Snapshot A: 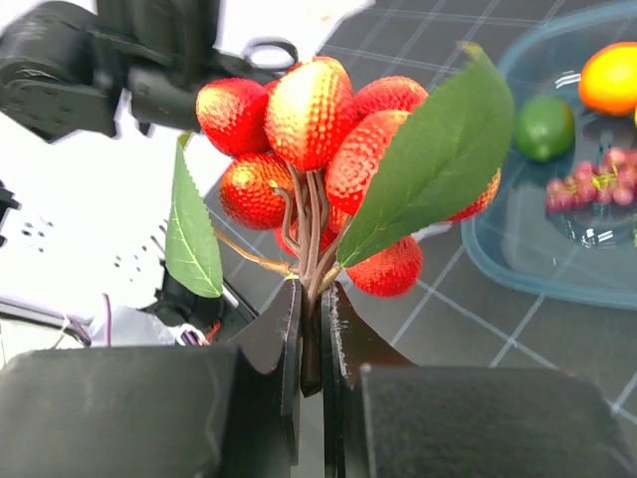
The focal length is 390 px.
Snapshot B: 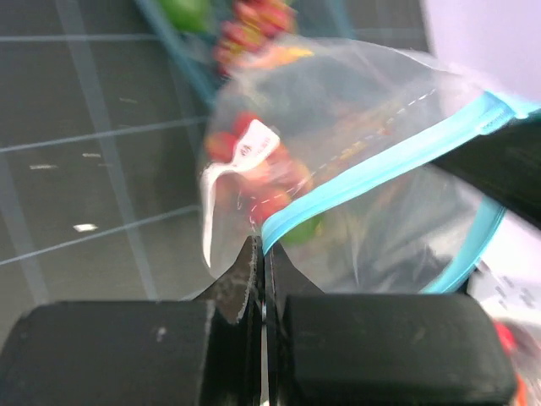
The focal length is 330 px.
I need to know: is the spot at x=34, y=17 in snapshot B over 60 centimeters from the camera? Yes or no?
No
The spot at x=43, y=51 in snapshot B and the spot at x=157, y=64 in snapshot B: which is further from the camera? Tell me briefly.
Farther: the spot at x=157, y=64 in snapshot B
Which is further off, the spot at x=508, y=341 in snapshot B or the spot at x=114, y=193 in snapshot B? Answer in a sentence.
I'd go with the spot at x=508, y=341 in snapshot B.
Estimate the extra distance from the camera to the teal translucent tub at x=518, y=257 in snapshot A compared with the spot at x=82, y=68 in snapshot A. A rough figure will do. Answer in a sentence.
The teal translucent tub at x=518, y=257 in snapshot A is farther by 22 centimeters.
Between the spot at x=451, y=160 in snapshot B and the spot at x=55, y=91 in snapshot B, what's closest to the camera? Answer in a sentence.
The spot at x=451, y=160 in snapshot B is in front.
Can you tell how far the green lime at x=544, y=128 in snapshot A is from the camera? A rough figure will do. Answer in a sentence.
I'd say 45 centimeters.
